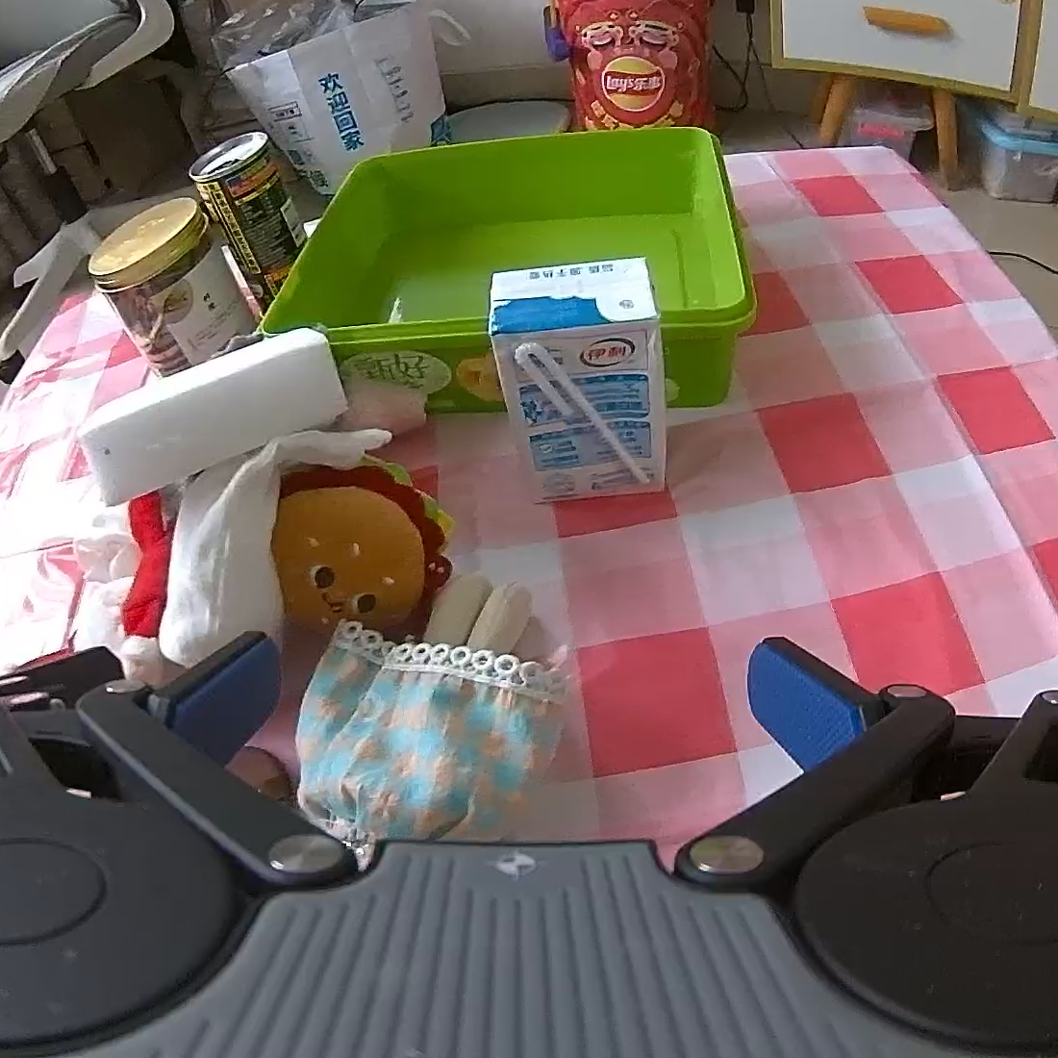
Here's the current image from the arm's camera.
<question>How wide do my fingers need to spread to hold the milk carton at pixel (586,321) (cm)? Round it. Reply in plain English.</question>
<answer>In reality, the milk carton at pixel (586,321) is 6 centimeters wide.</answer>
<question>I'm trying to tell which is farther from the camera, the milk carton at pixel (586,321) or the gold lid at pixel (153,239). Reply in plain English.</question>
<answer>As for the milk carton at pixel (586,321) and the gold lid at pixel (153,239), the farther away is the gold lid.</answer>
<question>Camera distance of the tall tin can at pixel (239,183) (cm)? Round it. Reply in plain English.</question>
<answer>In this image, the depth of the tall tin can at pixel (239,183) is roughly 38 centimeters.</answer>
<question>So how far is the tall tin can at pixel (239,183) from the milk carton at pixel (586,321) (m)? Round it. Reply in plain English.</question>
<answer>The 3D distance between the tall tin can at pixel (239,183) and the milk carton at pixel (586,321) comes to 0.26 meters.</answer>
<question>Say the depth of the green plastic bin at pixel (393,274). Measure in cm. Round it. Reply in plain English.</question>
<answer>The range from the camera to the green plastic bin at pixel (393,274) is 48 centimeters.</answer>
